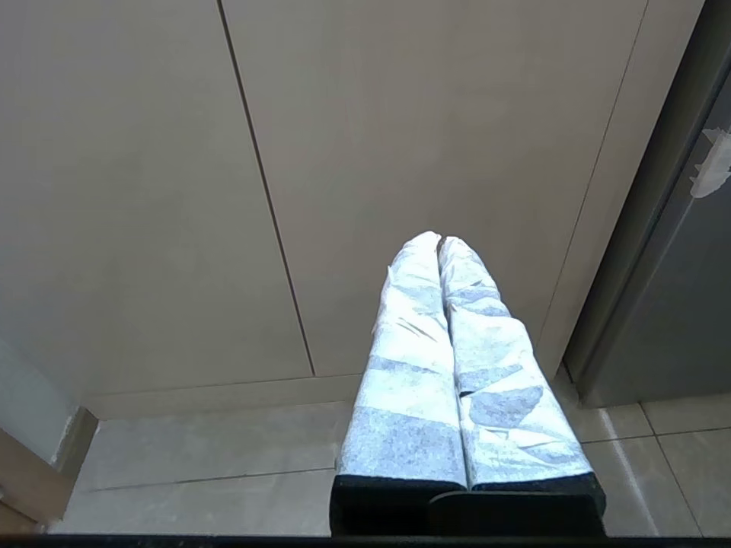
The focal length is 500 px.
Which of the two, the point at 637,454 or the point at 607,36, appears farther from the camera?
the point at 637,454

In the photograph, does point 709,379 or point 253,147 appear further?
point 709,379

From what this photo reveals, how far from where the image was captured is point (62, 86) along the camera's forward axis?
1.795 ft

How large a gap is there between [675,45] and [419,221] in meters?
0.378

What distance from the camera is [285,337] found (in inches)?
36.08

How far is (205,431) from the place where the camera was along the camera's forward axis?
108.4 cm

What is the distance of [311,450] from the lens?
3.402 feet

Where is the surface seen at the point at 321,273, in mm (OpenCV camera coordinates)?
(-70, -1, 796)

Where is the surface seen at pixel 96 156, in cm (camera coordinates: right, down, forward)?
(-32.3, -14.1, 61.2)

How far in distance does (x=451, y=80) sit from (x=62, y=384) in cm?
89.7

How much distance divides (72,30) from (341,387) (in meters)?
0.777

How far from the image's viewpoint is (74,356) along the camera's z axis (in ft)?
2.963

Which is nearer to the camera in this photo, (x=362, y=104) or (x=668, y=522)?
(x=362, y=104)

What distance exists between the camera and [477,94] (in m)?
0.590

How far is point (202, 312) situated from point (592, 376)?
746mm

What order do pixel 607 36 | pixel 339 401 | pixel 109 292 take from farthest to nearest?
pixel 339 401, pixel 109 292, pixel 607 36

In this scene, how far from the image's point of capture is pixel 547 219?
29.37 inches

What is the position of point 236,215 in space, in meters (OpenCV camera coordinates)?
(-0.178, -0.081, 0.695)

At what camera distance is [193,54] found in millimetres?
531

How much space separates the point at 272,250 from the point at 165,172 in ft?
0.600

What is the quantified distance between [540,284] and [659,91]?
36.2cm

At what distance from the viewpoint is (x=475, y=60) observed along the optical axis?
0.557m

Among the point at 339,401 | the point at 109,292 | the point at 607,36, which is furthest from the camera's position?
the point at 339,401
